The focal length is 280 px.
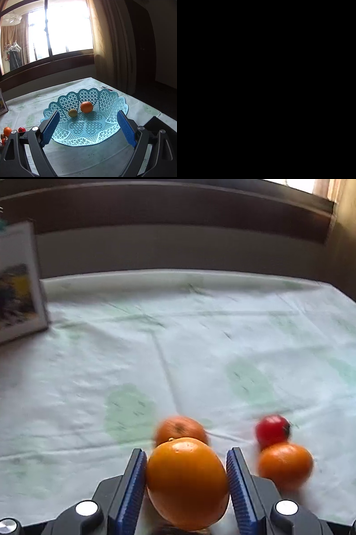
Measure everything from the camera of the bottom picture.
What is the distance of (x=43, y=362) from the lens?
27.3 cm

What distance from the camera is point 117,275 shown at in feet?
1.362

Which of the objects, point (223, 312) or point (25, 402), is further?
point (223, 312)

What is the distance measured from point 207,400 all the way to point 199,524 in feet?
0.490

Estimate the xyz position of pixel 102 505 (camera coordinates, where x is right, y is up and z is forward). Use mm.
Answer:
(-24, -46, 75)

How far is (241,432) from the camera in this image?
0.220 m

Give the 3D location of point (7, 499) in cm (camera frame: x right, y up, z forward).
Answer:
(-12.4, -9.7, 15.0)

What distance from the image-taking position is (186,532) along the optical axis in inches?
4.94

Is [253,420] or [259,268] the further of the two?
[259,268]

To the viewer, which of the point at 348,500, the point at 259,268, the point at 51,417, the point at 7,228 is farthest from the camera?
the point at 259,268

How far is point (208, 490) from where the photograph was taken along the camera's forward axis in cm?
10.0

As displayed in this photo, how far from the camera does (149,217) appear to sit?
2.105 feet

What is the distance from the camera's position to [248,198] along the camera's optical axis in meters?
0.675

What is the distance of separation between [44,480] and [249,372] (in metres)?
0.220

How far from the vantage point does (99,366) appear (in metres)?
0.274

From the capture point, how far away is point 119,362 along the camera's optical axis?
0.281m

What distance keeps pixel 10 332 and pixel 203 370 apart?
0.785ft

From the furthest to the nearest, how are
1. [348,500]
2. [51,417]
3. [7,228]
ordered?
[7,228]
[51,417]
[348,500]

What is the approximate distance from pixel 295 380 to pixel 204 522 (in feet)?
0.716

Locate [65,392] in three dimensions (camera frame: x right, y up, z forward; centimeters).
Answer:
(-10.5, -3.1, 24.1)

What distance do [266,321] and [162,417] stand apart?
232 mm

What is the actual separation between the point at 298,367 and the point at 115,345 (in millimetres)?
213

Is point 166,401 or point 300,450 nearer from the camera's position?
point 300,450
